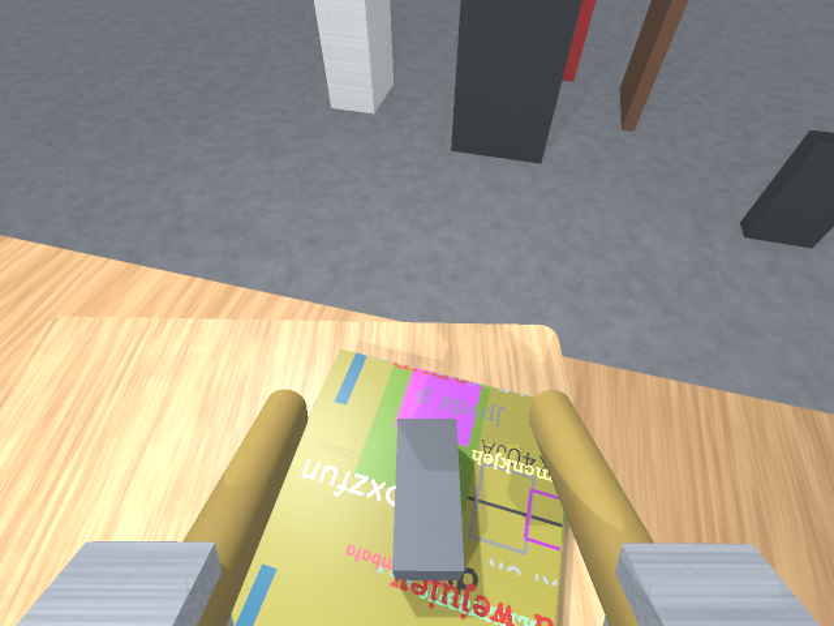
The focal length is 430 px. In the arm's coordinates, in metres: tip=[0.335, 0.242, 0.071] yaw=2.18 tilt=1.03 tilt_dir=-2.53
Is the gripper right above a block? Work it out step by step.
Block: pixel (428, 502)
Going straight down, the gripper lands at: (418, 488)
Offset right in the picture ≈ 0.005 m
Offset up in the picture ≈ -0.006 m
Picture right, in the arm's axes = (cos(yaw), sin(yaw)) = (cos(2.18), sin(2.18)) = (-0.572, 0.820)
Picture up, in the arm's axes = (-sin(yaw), cos(yaw)) = (-0.820, -0.572)
Move = offset right × picture right + offset up × picture up = 0.005 × (-0.572, 0.820) + (-0.006) × (-0.820, -0.572) = (0.002, 0.008) m
Target = tip + move = (0.335, 0.242) + (0.002, 0.008) = (0.337, 0.250) m
Distance to move = √(0.002² + 0.008²) = 0.008 m
Lined up (within 0.02 m)? 0.008 < 0.02, so yes
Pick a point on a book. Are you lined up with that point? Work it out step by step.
Book: pixel (352, 510)
Going straight down, the gripper lands at: (418, 488)
Offset right in the picture ≈ -0.033 m
Offset up in the picture ≈ -0.002 m
Picture right, in the arm's axes = (cos(yaw), sin(yaw)) = (cos(2.18), sin(2.18)) = (-0.572, 0.820)
Picture up, in the arm's axes = (-sin(yaw), cos(yaw)) = (-0.820, -0.572)
Move = offset right × picture right + offset up × picture up = -0.033 × (-0.572, 0.820) + (-0.002) × (-0.820, -0.572) = (0.021, -0.026) m
Target = tip + move = (0.335, 0.242) + (0.021, -0.026) = (0.356, 0.216) m
Distance to move = √(0.021² + (-0.026)²) = 0.033 m
Lined up (within 0.02 m)? 0.033 ≥ 0.02, so no
